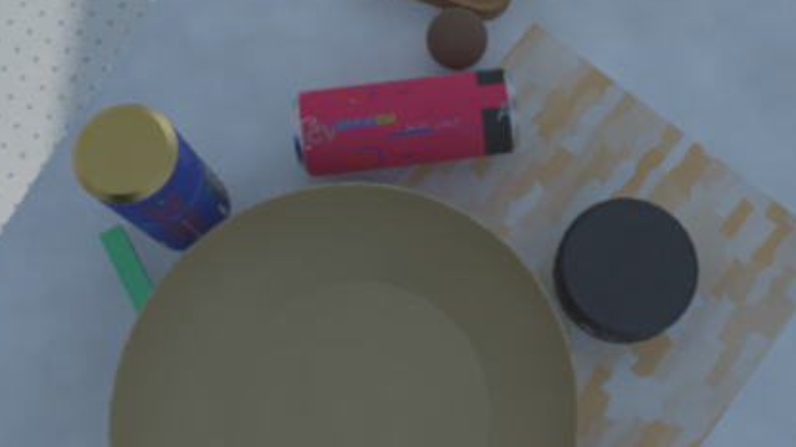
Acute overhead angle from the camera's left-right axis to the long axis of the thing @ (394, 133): 6 degrees
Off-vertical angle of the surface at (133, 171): 90 degrees
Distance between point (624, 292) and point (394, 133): 16.4 cm
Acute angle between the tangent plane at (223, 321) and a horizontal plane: 37 degrees
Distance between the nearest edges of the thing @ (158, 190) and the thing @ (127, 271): 1.3 cm
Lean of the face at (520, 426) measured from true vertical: 52 degrees
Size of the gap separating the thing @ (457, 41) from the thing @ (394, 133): 0.8 cm
